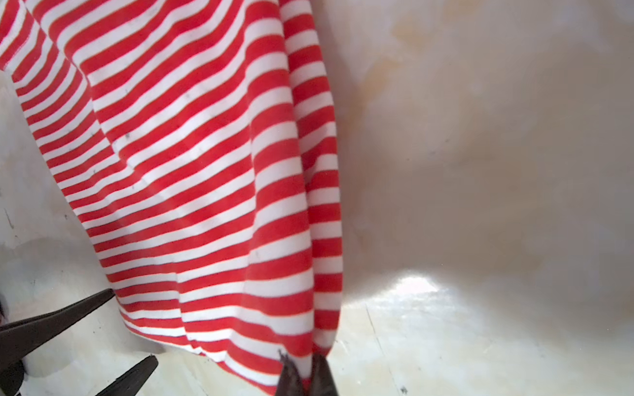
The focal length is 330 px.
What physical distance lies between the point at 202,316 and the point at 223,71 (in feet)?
0.365

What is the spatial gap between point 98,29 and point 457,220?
169 mm

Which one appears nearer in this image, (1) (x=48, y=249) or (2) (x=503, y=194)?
(2) (x=503, y=194)

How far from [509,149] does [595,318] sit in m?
0.049

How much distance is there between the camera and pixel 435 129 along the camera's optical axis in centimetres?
9.9

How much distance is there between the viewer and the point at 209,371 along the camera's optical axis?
0.202 m

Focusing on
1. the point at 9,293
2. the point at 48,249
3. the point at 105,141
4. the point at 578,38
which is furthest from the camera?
the point at 9,293

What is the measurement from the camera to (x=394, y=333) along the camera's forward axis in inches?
4.96

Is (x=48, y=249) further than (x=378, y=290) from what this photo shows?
Yes

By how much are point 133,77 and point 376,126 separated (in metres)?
0.111

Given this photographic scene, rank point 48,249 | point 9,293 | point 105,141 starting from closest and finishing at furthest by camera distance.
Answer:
point 105,141 → point 48,249 → point 9,293

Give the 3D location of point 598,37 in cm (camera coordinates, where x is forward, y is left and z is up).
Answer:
(7.7, -6.4, 3.5)

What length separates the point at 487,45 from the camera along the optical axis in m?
0.087

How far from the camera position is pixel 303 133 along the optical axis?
0.104 metres

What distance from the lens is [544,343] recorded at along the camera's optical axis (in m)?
0.100

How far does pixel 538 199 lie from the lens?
0.299 feet

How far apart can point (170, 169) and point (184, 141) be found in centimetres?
1.8

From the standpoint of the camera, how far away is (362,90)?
0.352ft

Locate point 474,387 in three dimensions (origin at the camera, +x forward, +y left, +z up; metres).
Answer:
(0.115, -0.054, -0.061)

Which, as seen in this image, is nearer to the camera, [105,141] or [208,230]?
[208,230]

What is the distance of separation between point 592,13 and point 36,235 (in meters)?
0.405

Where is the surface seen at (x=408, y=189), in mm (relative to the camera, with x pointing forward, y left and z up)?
(108, -30, 3)

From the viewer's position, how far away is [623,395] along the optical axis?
94 mm
